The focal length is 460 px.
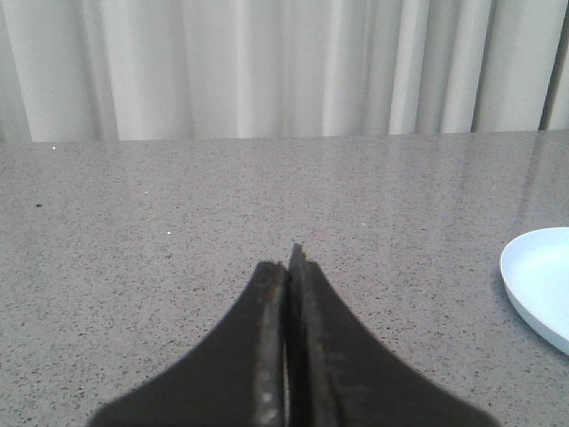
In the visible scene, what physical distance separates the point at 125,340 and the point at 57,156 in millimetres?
403

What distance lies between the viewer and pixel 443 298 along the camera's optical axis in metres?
0.377

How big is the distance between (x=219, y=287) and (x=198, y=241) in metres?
0.076

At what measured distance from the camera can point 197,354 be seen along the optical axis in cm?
7.6

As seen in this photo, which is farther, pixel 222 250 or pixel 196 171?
pixel 196 171

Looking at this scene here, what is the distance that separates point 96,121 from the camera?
0.711m

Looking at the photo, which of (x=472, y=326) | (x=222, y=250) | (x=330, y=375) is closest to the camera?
(x=330, y=375)

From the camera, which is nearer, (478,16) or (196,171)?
(196,171)

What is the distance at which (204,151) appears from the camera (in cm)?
66.4

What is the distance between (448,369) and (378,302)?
0.075 m

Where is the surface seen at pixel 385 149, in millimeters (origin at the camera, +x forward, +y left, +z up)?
(673, -148, 94)

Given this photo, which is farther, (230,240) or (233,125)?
(233,125)

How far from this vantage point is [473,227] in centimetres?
47.5

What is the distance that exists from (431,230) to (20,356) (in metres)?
0.367

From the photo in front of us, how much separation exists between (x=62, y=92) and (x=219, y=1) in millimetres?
263

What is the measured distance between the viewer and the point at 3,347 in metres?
0.333

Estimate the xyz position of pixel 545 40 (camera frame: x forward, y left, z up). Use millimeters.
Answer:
(677, -387, 257)

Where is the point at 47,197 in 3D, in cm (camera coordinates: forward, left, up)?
(53.7, 27.0, 1.9)

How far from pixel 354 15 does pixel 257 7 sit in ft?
0.452

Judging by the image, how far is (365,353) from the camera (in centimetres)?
7.8

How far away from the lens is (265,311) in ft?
0.304

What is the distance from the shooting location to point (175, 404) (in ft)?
0.202

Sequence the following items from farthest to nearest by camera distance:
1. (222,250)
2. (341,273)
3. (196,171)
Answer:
(196,171) > (222,250) > (341,273)
